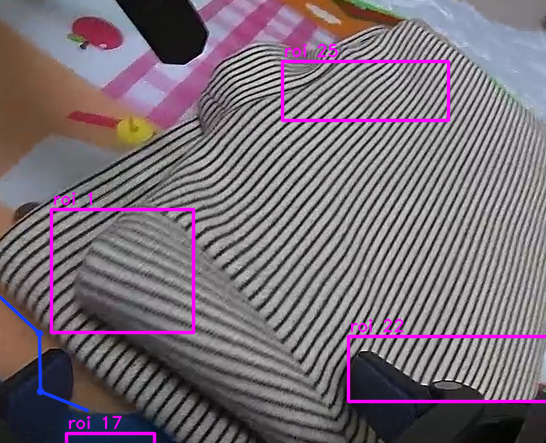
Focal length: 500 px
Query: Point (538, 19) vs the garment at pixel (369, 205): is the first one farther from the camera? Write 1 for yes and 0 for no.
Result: 1
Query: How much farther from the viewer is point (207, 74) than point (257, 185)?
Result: 3 inches
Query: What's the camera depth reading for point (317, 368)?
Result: 6 inches
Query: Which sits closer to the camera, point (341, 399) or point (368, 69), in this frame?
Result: Point (341, 399)
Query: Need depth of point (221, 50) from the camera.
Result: 11 inches
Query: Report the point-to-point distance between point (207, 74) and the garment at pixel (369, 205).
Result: 5 inches
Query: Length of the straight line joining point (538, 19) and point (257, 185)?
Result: 67 inches
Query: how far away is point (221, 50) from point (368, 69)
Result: 4 inches
